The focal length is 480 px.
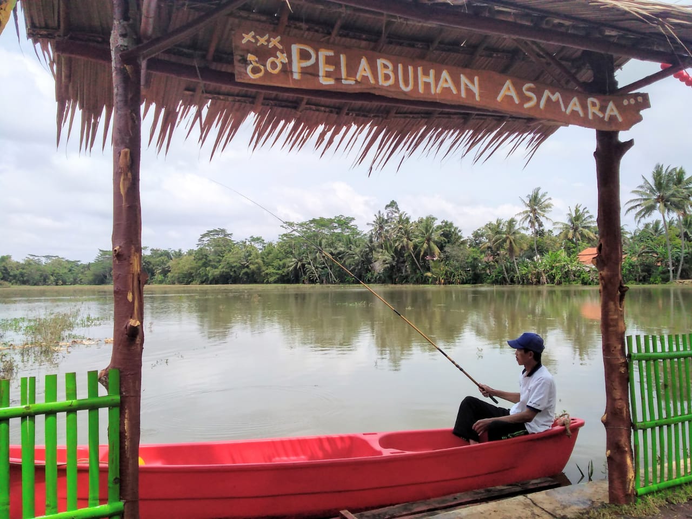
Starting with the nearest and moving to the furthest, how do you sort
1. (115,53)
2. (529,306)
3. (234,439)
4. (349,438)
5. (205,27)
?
(115,53)
(205,27)
(349,438)
(234,439)
(529,306)

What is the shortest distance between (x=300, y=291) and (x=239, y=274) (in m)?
19.0

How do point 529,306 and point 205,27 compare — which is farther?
point 529,306

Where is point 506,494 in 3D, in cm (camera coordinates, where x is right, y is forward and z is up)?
(122, 363, -179)

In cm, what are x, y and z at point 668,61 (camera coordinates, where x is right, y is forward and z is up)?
(203, 300, 124)

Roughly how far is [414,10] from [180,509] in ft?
10.6

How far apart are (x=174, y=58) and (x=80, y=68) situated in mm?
508

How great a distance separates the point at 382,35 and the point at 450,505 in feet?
10.4

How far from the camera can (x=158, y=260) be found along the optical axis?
66938 millimetres

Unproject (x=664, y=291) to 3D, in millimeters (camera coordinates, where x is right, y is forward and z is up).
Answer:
(18987, 28422, -1884)

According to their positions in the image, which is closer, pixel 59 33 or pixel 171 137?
pixel 59 33

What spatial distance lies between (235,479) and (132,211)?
1.94 m

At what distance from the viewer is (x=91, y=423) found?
1.90m

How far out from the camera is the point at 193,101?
9.95 ft

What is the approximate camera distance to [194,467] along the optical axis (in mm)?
2980

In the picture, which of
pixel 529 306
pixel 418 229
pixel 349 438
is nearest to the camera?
pixel 349 438

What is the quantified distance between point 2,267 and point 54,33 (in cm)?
6608

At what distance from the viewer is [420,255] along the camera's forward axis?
1734 inches

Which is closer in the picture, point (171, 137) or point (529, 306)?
point (171, 137)

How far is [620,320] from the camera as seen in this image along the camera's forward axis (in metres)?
2.93

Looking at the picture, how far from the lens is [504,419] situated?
141 inches

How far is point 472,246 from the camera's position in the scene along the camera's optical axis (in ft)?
157

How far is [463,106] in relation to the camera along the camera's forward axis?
127 inches
